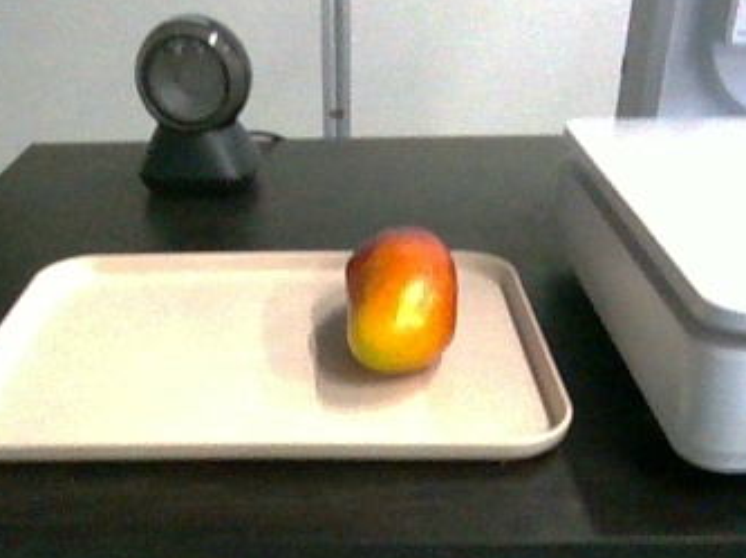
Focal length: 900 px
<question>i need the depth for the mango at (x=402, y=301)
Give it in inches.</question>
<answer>Maybe 17.7 inches.</answer>
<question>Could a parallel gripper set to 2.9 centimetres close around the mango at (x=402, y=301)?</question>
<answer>No</answer>
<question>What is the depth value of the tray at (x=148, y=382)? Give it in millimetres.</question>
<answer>The camera is 477 millimetres from the tray at (x=148, y=382).</answer>
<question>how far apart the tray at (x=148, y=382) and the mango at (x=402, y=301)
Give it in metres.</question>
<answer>0.140 metres</answer>
